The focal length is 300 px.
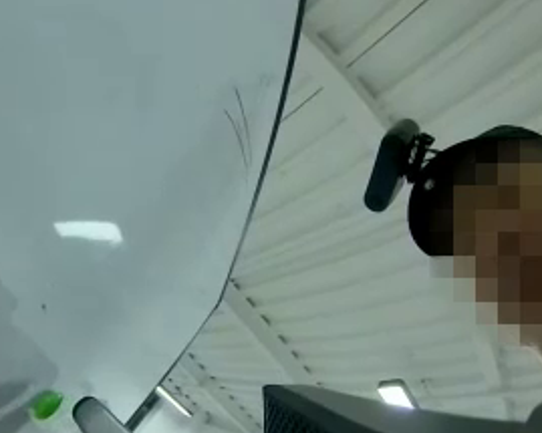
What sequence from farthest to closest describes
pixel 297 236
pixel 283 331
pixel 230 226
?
1. pixel 283 331
2. pixel 297 236
3. pixel 230 226

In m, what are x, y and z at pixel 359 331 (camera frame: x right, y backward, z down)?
(0.781, -2.620, 0.926)

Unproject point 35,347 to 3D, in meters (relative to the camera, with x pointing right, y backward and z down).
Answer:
(-0.141, -0.140, 0.085)

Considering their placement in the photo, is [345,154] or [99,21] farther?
[345,154]

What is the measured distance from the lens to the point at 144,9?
0.432 feet

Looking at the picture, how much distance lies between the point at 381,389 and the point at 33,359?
255.1cm

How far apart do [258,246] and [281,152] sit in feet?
2.785

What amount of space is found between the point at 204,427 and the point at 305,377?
319.2cm

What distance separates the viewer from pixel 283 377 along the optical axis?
3.186 metres

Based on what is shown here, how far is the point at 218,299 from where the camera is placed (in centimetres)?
84.9

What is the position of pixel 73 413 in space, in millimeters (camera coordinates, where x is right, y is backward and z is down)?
(-139, -172, 158)

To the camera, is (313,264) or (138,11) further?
(313,264)

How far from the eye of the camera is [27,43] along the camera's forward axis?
77 mm

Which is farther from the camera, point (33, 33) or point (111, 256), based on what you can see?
point (111, 256)

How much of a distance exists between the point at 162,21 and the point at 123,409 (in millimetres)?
606

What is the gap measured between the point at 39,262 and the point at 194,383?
5065 millimetres

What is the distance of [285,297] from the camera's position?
273.9cm

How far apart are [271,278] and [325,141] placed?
129.2 centimetres

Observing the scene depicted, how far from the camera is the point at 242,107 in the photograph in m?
0.338

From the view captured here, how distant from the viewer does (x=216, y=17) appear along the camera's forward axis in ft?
0.681

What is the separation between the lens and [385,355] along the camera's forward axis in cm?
265.9

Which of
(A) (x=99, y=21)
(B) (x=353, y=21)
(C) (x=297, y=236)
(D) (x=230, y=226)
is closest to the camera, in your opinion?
(A) (x=99, y=21)

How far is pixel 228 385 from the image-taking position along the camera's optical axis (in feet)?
13.953
